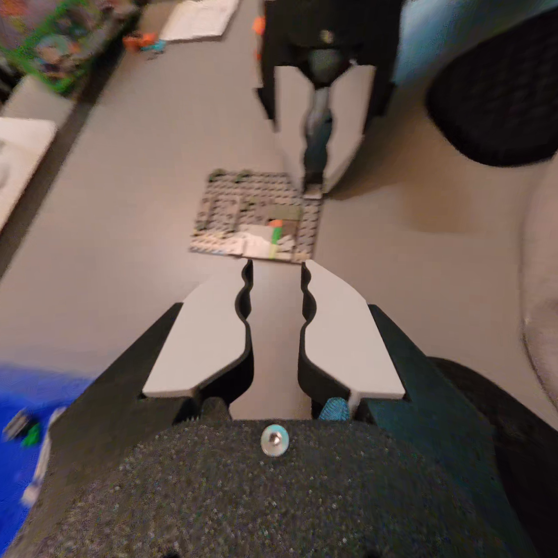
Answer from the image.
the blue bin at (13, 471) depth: 22.1 cm
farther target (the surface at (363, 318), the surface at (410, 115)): the surface at (410, 115)
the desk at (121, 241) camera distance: 26.9 cm
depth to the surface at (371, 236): 21.3 cm
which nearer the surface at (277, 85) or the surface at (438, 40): the surface at (277, 85)
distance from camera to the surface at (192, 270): 24.1 cm
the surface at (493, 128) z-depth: 19.7 cm
